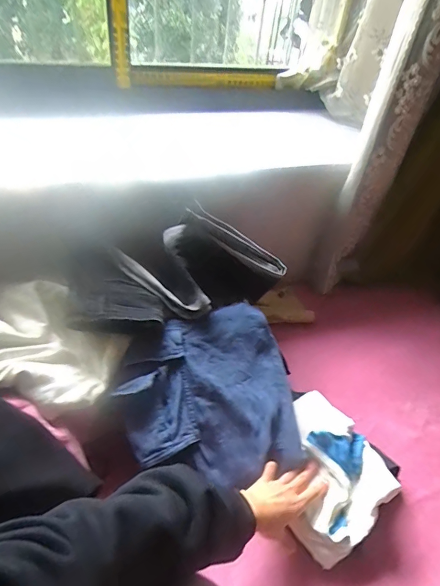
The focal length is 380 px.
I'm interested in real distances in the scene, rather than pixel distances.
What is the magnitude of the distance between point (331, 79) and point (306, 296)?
70.0cm

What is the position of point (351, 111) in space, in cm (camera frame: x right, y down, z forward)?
(39.0, -54.0, 113.9)

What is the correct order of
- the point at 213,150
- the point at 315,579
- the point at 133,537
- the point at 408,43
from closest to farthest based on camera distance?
the point at 133,537
the point at 315,579
the point at 408,43
the point at 213,150

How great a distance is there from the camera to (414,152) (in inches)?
31.97

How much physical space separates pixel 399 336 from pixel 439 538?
18.38 inches

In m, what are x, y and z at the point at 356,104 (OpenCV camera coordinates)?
(0.391, -0.542, 1.102)

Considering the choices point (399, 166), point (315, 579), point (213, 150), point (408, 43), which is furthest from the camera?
point (213, 150)

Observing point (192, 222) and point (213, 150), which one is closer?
point (192, 222)

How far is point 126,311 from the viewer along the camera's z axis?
651 millimetres

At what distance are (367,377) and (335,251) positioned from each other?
0.323 metres

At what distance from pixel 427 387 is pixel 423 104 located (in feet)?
1.945

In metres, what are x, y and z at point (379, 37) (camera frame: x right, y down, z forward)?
(0.404, -0.647, 0.970)

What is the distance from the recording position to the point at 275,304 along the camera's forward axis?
37.69 inches

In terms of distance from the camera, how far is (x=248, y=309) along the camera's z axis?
2.333ft

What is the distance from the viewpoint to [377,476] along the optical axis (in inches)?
23.68

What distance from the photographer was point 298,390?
77.7cm

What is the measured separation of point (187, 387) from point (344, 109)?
3.109 feet

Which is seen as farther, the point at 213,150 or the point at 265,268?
the point at 213,150

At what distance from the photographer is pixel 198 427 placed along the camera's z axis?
2.088 feet

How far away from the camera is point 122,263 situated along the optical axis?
0.726m

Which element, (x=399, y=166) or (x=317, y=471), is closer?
(x=317, y=471)

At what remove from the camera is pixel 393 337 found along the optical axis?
0.963m

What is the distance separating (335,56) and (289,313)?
32.20 inches
